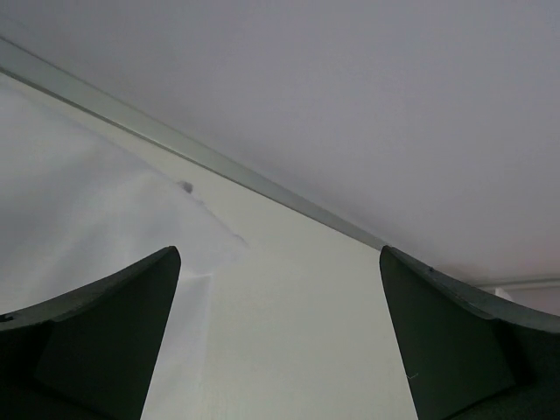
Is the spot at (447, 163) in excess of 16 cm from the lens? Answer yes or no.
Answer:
Yes.
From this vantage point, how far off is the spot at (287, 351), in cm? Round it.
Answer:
37 cm.
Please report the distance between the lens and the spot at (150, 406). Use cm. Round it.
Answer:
26 cm.
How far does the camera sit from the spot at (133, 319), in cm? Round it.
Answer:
11 cm.
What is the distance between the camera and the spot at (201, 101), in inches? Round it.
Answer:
12 in.
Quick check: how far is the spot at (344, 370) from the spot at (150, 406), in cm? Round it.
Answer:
26 cm.
